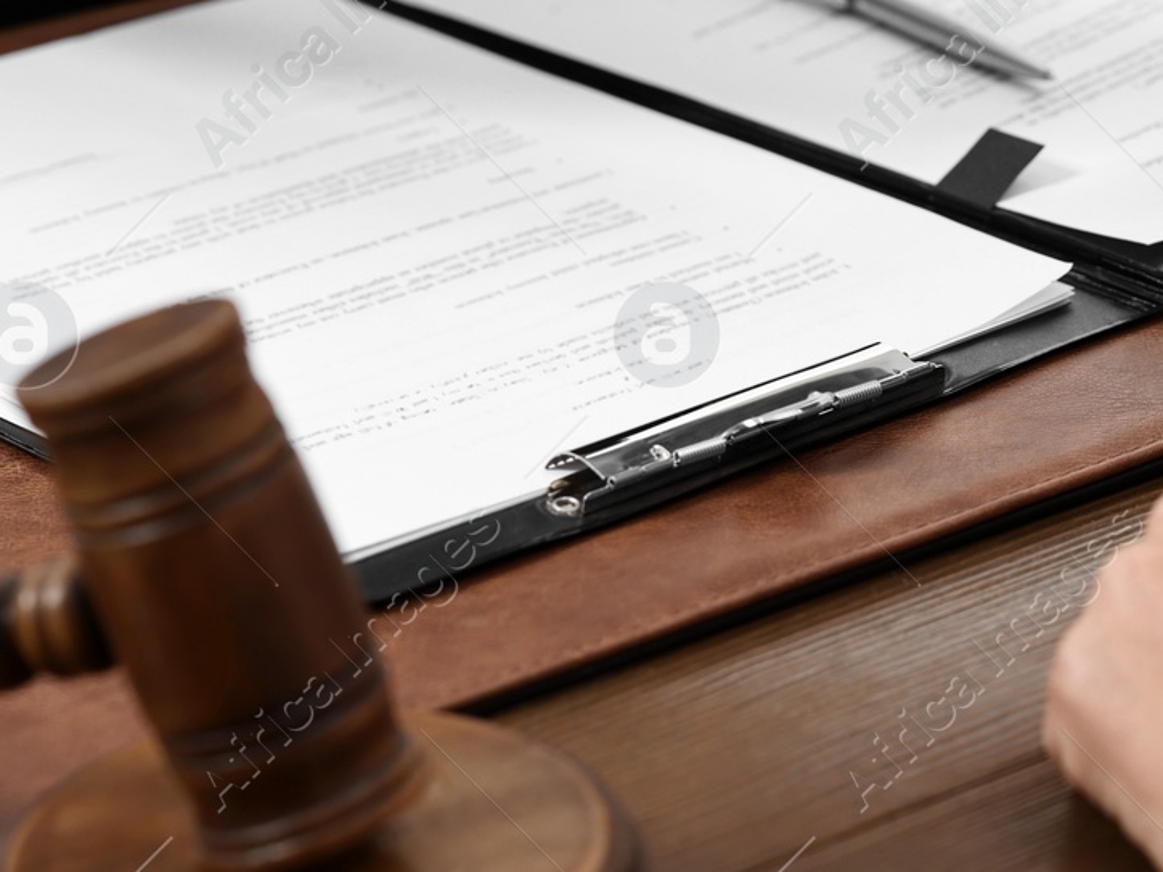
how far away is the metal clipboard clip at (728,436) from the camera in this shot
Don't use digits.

Seventy-three centimetres.

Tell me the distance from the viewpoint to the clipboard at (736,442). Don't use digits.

Seventy-three centimetres.

